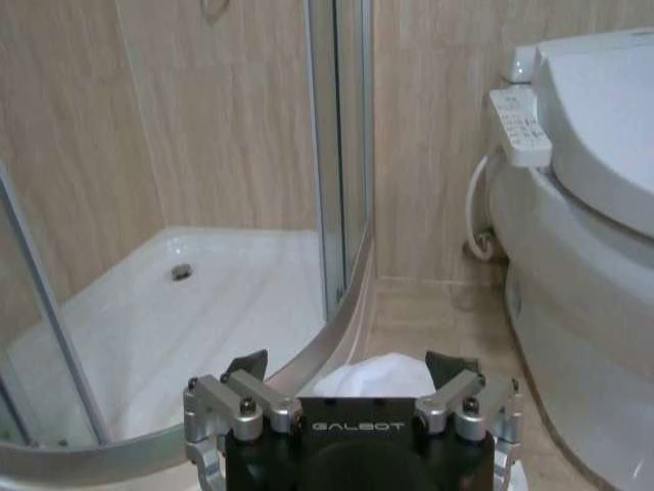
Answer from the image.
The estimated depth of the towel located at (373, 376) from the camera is 57 cm.
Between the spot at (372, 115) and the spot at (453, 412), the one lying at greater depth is the spot at (372, 115).
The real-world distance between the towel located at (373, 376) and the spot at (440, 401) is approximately 46 cm.
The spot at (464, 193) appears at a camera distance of 96 cm.
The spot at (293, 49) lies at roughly 102 cm from the camera.
